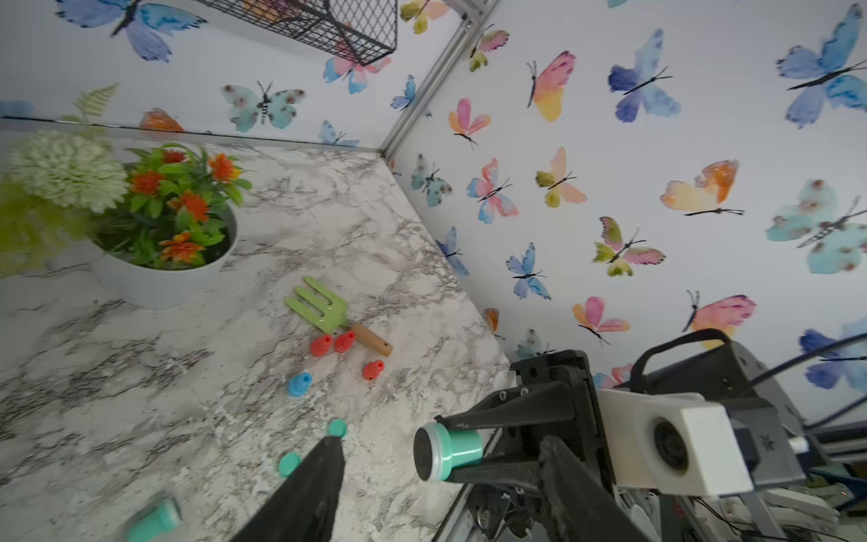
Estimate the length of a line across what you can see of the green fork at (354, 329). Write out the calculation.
Real size ≈ 18.8 cm
Opposite edges: (294, 288), (389, 354)
Size in pixels = √((389 - 294)² + (354 - 288)²) = 116 px
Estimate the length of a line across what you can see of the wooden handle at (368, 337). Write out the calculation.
Real size ≈ 8.0 cm
Opposite edges: (351, 326), (390, 353)
Size in pixels = √((390 - 351)² + (353 - 326)²) = 47 px
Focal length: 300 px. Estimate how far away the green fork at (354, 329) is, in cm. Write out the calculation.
Distance = focal length · real size / size in pixels = 300 · 18.8 / 116 = 48.6 cm
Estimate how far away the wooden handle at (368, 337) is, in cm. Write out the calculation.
Distance = focal length · real size / size in pixels = 300 · 8.0 / 47 = 51.1 cm
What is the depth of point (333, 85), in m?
0.621
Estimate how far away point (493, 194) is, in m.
0.780
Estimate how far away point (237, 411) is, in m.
0.373
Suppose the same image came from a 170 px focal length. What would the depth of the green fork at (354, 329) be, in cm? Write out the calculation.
Distance = focal length · real size / size in pixels = 170 · 18.8 / 116 = 27.6 cm
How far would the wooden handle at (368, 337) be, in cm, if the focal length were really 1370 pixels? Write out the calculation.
Distance = focal length · real size / size in pixels = 1370 · 8.0 / 47 = 233.2 cm
